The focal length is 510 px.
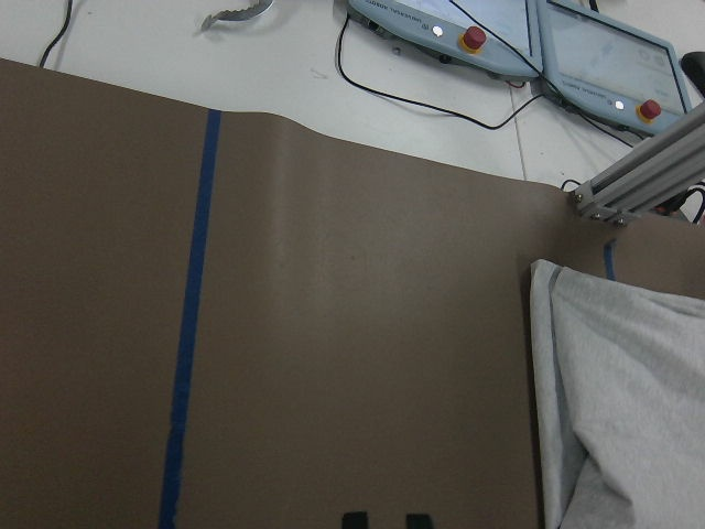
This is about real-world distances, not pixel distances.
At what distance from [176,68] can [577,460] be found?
1.795 ft

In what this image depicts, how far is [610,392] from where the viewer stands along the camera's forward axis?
17.99 inches

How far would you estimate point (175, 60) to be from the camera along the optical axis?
56.0cm

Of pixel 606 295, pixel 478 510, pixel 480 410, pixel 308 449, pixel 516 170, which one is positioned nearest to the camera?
pixel 308 449

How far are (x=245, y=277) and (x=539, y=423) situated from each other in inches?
10.42

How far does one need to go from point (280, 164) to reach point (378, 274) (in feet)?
0.403

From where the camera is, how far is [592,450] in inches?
16.74

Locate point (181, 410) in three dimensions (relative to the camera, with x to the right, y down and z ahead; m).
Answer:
(-0.110, 0.091, 0.328)

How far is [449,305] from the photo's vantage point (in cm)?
43.4

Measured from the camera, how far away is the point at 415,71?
0.689m

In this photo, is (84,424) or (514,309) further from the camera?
(514,309)

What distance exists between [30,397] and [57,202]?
13.1cm

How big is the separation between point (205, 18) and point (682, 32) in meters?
0.960

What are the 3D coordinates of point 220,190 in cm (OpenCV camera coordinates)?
(-10.3, -6.0, 39.9)

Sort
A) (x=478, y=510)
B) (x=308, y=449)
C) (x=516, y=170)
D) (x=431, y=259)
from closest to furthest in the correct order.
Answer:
(x=308, y=449), (x=478, y=510), (x=431, y=259), (x=516, y=170)

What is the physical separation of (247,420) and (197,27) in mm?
464

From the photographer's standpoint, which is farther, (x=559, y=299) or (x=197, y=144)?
(x=559, y=299)

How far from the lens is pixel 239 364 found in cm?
35.3

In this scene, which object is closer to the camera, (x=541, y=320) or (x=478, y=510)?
(x=478, y=510)

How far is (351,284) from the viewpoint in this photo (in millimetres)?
408

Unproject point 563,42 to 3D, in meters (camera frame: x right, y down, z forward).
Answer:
(0.325, -0.348, 0.790)

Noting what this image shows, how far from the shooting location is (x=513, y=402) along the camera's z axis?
0.419 m

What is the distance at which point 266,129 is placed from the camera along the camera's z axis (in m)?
0.434
